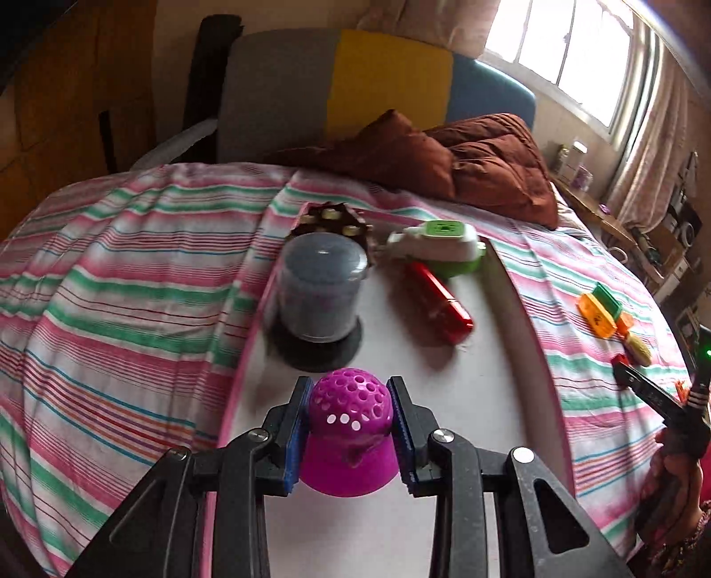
A grasp on the red tube requires a jaw opening of about 0.02 m.
The camera is separated from the brown quilt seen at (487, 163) by 0.36 m.
Between the red tube seen at (445, 311) and the brown quilt seen at (487, 163), the distance is 0.35 m.
